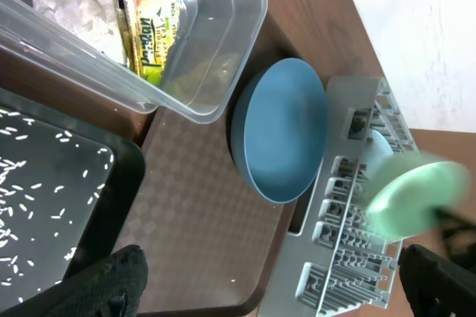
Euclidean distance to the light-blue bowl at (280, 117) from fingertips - 37 centimeters
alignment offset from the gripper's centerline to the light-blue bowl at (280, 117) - right by 1 centimeter; down by 7 centimeters
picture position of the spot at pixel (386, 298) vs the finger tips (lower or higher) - lower
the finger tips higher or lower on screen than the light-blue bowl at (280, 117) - lower
